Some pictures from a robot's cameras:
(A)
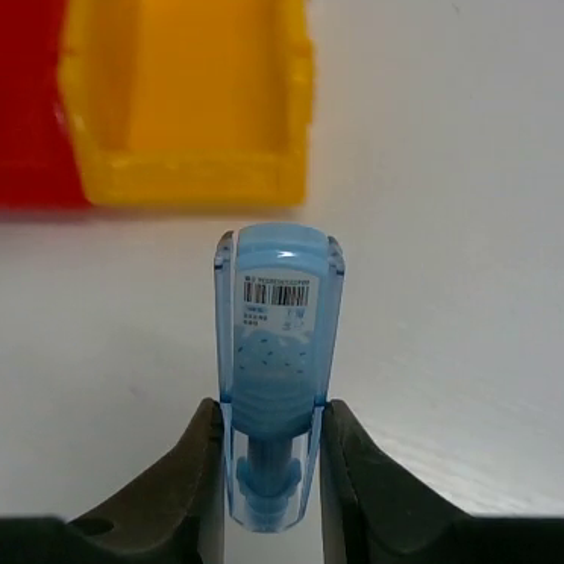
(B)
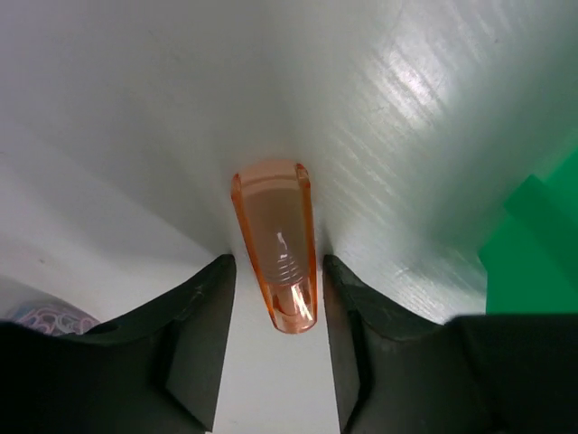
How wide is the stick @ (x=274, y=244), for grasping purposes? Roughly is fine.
1 in
